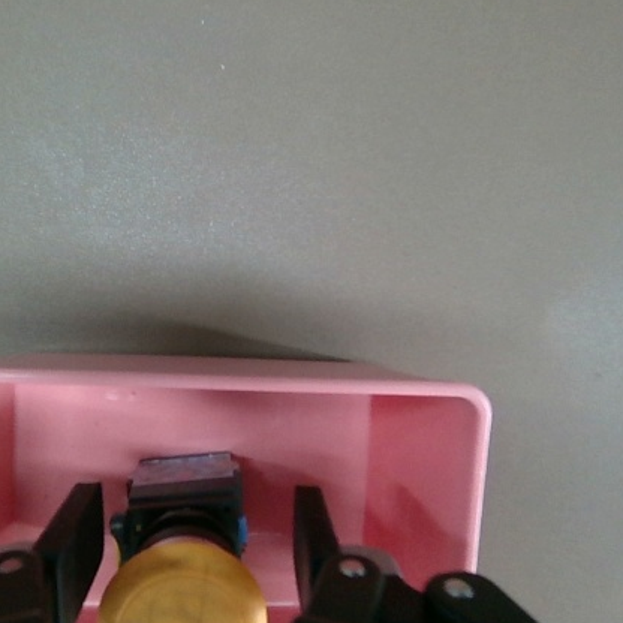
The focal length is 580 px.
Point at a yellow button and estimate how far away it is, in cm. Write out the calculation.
Location: (181, 604)
Opposite edges: (101, 602), (264, 602)
Apparent size = 264 - 101 = 163 px
True size ≈ 3.7 cm
Distance = focal length * true size / apparent size = 580 * 3.7 / 163 = 13.2 cm
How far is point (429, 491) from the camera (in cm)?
16.8
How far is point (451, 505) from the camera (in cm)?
15.6
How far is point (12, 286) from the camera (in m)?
0.198
